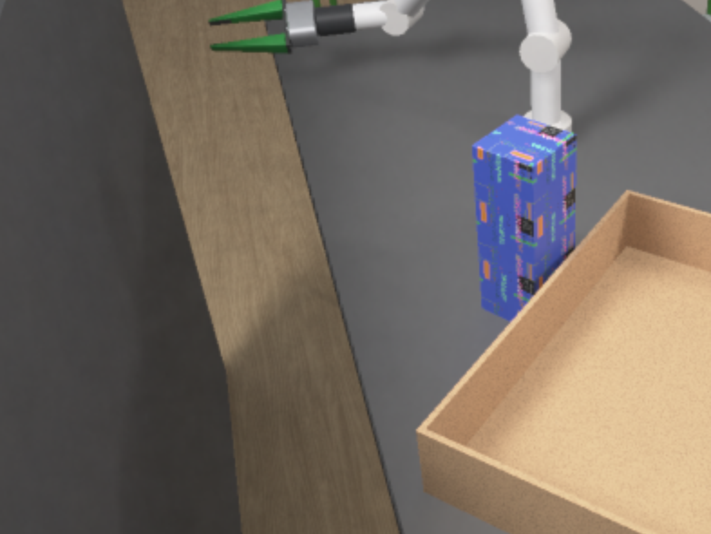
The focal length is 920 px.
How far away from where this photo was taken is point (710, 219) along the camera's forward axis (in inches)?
36.26

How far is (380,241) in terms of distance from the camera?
3.567 ft

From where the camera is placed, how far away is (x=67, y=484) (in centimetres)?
71.8

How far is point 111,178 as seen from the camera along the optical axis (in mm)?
1164

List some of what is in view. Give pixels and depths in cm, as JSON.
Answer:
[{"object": "box", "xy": [523, 210], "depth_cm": 84.3}]

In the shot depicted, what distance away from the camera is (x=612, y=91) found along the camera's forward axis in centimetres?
131.6

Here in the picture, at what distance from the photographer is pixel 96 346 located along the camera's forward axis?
902 millimetres

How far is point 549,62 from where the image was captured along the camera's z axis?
112.1cm

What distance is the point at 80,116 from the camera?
1049 millimetres
